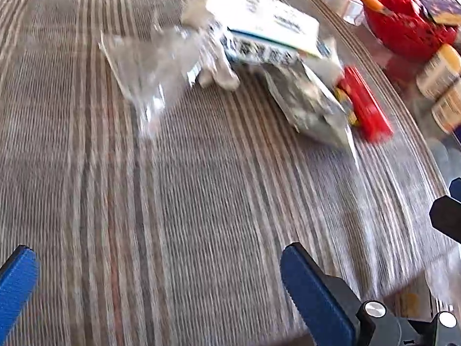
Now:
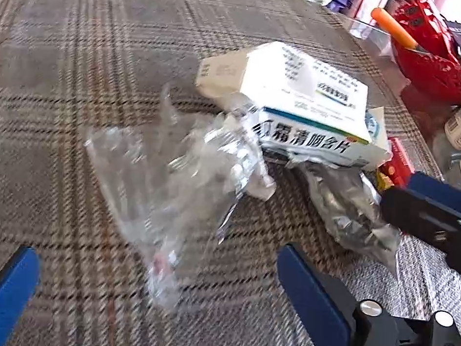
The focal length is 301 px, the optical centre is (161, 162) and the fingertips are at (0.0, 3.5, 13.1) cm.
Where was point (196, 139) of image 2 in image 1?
[174, 38]
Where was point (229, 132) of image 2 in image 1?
[199, 36]
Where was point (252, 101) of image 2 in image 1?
[216, 18]
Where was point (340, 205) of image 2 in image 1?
[297, 101]
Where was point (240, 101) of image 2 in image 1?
[207, 18]
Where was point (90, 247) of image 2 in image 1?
[98, 110]
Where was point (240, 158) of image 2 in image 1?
[207, 53]
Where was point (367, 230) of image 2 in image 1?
[323, 122]
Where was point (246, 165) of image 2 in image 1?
[212, 57]
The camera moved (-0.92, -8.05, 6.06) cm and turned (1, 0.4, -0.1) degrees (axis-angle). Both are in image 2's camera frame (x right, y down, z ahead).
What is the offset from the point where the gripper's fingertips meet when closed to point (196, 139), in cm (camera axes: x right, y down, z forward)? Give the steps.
In image 1: (174, 38)
Lens distortion: too large to triangulate
Depth: about 16.5 cm
Right of the camera = (x - centre x) * depth / focal length = (196 - 161) * 16.5 / 301 = 1.9 cm
Down from the camera = (y - centre y) * depth / focal length = (139 - 162) * 16.5 / 301 = -1.3 cm
From the fingertips = (right, down, depth) - fingertips = (1.9, -1.3, 16.5) - (0.0, 3.5, 13.1) = (1.9, -4.8, 3.4) cm
Between the fingers? no
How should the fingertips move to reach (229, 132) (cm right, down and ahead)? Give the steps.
In image 1: (199, 36)
Lens distortion: too large to triangulate
Depth: about 16.8 cm
Right of the camera = (x - centre x) * depth / focal length = (229 - 161) * 16.8 / 301 = 3.8 cm
Down from the camera = (y - centre y) * depth / focal length = (132 - 162) * 16.8 / 301 = -1.7 cm
From the fingertips = (right, down, depth) - fingertips = (3.8, -1.7, 16.8) - (0.0, 3.5, 13.1) = (3.8, -5.2, 3.7) cm
Between the fingers? no
